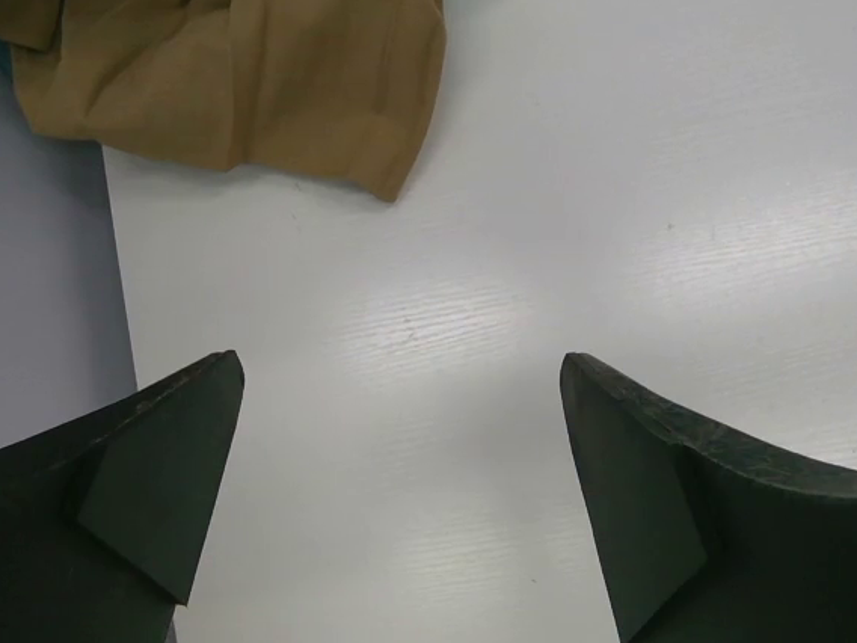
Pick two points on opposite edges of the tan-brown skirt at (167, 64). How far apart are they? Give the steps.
Physical size ~ 27.6 cm
Endpoints: (12, 64), (442, 64)
Apparent size = 442 - 12 = 430 px
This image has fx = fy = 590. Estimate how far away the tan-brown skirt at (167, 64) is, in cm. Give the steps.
Distance from the camera = focal length * physical size / apparent size = 590 * 27.6 / 430 = 37.9 cm
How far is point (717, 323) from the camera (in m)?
0.386
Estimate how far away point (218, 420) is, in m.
0.136
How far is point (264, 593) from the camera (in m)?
0.410
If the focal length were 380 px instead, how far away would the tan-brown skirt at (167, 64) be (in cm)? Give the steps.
Distance from the camera = focal length * physical size / apparent size = 380 * 27.6 / 430 = 24.4 cm
